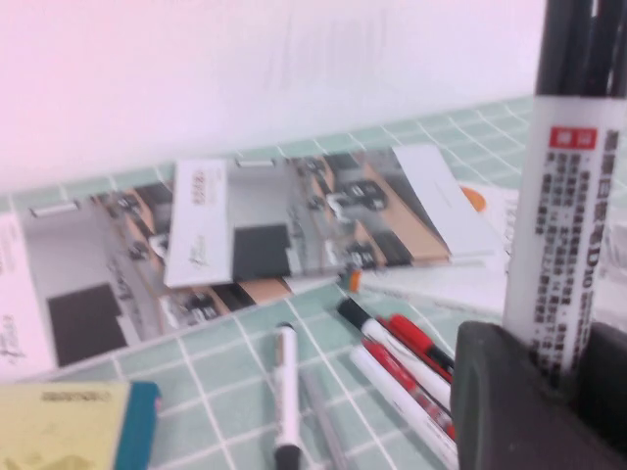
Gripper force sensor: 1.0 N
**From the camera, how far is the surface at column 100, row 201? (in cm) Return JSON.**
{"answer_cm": 57.9}

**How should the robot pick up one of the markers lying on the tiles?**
Grip it gently across its barrel

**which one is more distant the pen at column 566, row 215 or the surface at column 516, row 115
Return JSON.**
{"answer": "surface at column 516, row 115"}

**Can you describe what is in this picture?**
A dark gripper holds a white and black marker above a pale green tiled surface with more markers, a yellow item and some flat packages or prints lying on it.

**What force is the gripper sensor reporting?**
The gripper force sensor reports 1.0 N.

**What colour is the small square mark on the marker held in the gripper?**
Red

